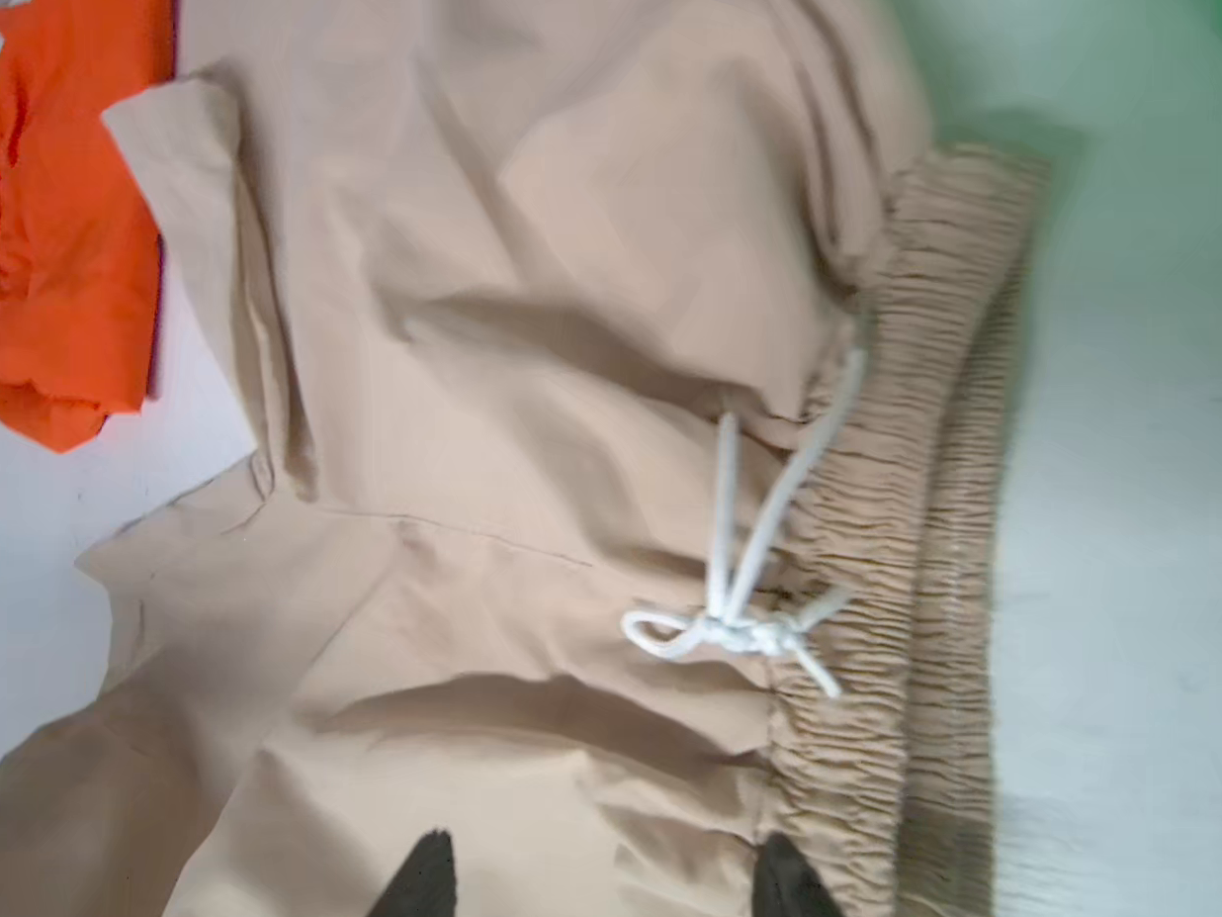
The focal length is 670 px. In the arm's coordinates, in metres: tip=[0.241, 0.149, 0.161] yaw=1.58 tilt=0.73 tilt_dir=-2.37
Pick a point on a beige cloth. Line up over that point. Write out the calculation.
Beige cloth: pixel (584, 167)
Where the gripper would land: (811, 680)
Gap right in the image ~ -0.094 m
Gap up in the image ~ 0.178 m
Image right, in the arm's axes = (cos(yaw), sin(yaw)) = (cos(1.58), sin(1.58)) = (-0.009, 1.000)
Image up, in the arm's axes = (-sin(yaw), cos(yaw)) = (-1.000, -0.009)
Move = gap right * image right + gap up * image up = -0.094 * (-0.009, 1.000) + 0.178 * (-1.000, -0.009) = (-0.177, -0.096) m
Goal = tip + move = (0.241, 0.149) + (-0.177, -0.096) = (0.064, 0.053) m
Distance to move = sqrt((-0.177)**2 + (-0.096)**2) = 0.201 m
Lined up before the move (within 0.02 m)? 0.201 >= 0.02, so no
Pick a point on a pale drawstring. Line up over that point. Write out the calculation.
Pale drawstring: pixel (723, 625)
Where the gripper would land: (811, 680)
Gap right in the image ~ -0.023 m
Gap up in the image ~ 0.015 m
Image right, in the arm's axes = (cos(yaw), sin(yaw)) = (cos(1.58), sin(1.58)) = (-0.009, 1.000)
Image up, in the arm's axes = (-sin(yaw), cos(yaw)) = (-1.000, -0.009)
Move = gap right * image right + gap up * image up = -0.023 * (-0.009, 1.000) + 0.015 * (-1.000, -0.009) = (-0.015, -0.023) m
Goal = tip + move = (0.241, 0.149) + (-0.015, -0.023) = (0.226, 0.126) m
Distance to move = sqrt((-0.015)**2 + (-0.023)**2) = 0.027 m
Lined up before the move (within 0.02 m)? 0.027 >= 0.02, so no
